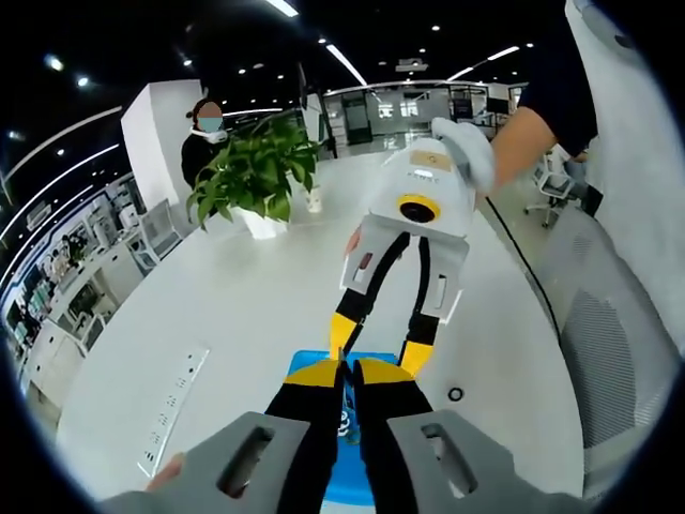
Question: Camera distance of the spot at pixel (277, 74)?
(A) 3.305 m (B) 1.549 m
Answer: (A)

Question: distance camera the spot at pixel (343, 94)
(A) 4.633 m (B) 30.681 m (C) 16.338 m (D) 8.701 m
Answer: (A)

Question: the camera and the spot at pixel (221, 329) more than 0.3 m apart?
(A) No (B) Yes
Answer: (B)

Question: Give the 3D distance separating the spot at pixel (343, 94) and the spot at pixel (387, 104).
(A) 1.159 m (B) 0.765 m
Answer: (A)

Question: Depth of the spot at pixel (387, 104) from the viewer?
(A) 7.786 m (B) 4.662 m
Answer: (B)

Question: The spot at pixel (522, 312): more than 0.4 m from the lens or not?
(A) No (B) Yes
Answer: (A)

